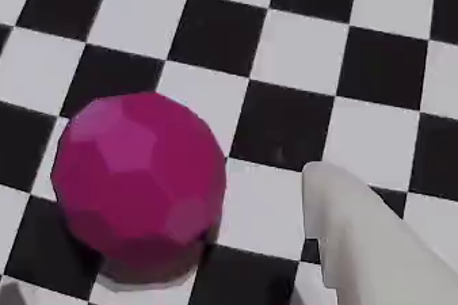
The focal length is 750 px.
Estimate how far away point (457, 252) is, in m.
0.153
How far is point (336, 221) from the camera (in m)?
0.101
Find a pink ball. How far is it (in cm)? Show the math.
Position in the image: (140, 164)
Edges: (83, 110), (192, 242)
Size in the image = sqrt((192 - 83)^2 + (242 - 110)^2) = 171 px
Real size ≈ 3.2 cm
Depth = focal length * real size / size in the image = 750 * 3.2 / 171 = 14.0 cm
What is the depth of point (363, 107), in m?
0.170
